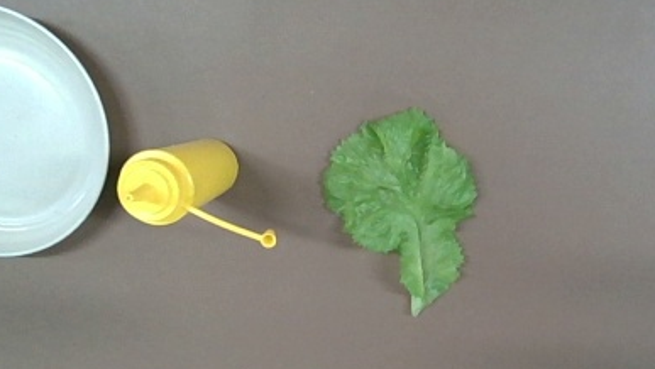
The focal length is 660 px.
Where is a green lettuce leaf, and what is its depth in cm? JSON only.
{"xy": [401, 188], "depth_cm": 53.1}
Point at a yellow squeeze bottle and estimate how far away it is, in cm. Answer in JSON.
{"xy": [165, 183], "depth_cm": 39.9}
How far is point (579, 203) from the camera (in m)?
0.552
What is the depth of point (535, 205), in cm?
55.3
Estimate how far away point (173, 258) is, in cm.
56.3
